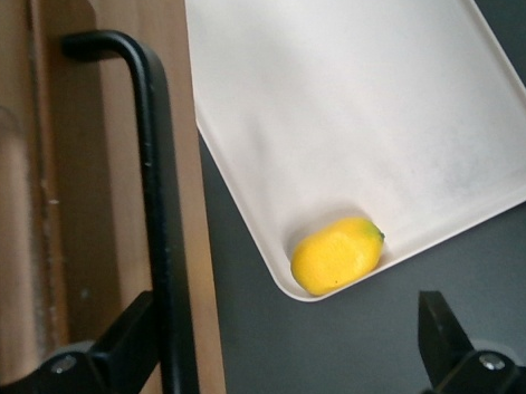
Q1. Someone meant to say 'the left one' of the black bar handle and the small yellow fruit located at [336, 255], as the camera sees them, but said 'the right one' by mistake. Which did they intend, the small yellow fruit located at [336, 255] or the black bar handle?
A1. the black bar handle

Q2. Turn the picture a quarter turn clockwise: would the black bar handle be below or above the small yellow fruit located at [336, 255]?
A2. above

